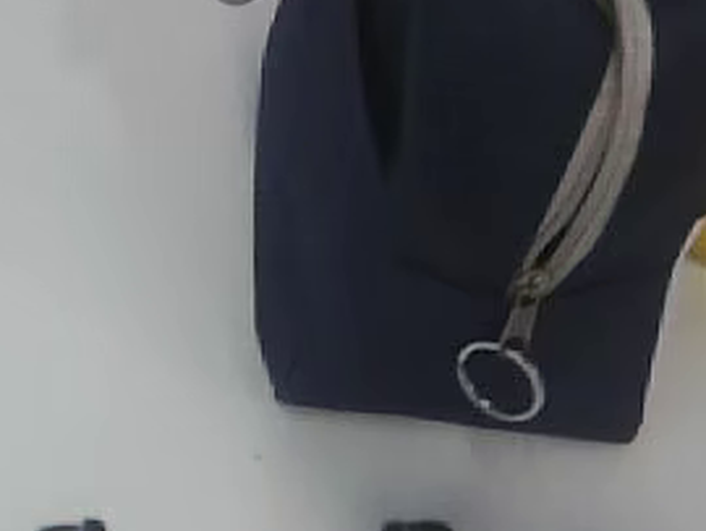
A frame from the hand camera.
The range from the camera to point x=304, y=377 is 442 millimetres.
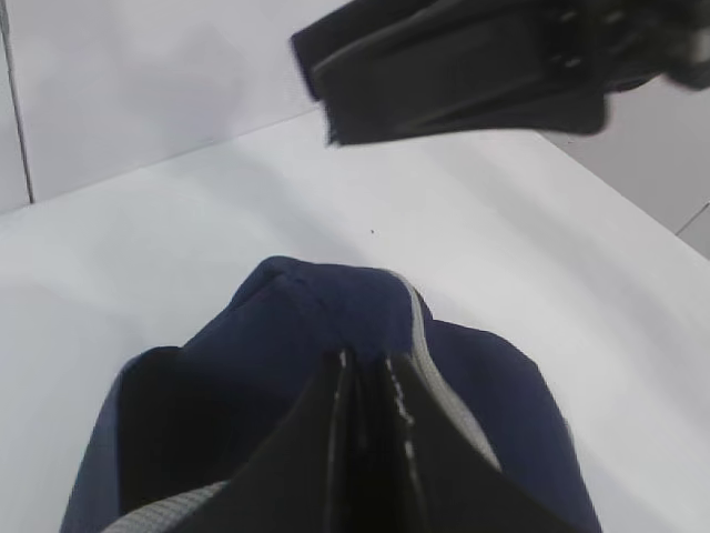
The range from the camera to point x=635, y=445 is 434 millimetres.
